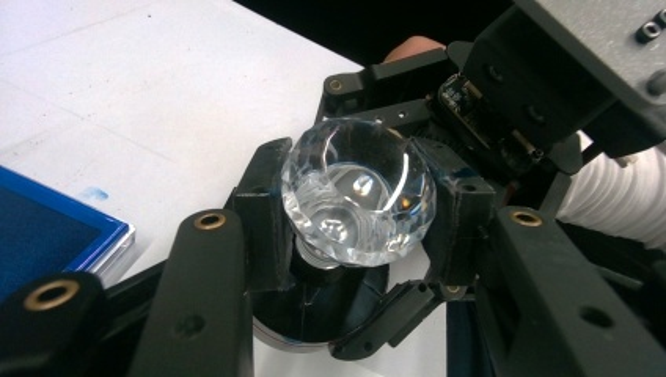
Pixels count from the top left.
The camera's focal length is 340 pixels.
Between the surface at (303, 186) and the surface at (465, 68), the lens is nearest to the surface at (303, 186).
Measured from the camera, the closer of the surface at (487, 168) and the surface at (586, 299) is the surface at (586, 299).
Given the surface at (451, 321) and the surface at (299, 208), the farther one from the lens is the surface at (451, 321).
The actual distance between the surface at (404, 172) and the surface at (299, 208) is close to 1 inch.
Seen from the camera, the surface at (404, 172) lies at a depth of 4 inches.
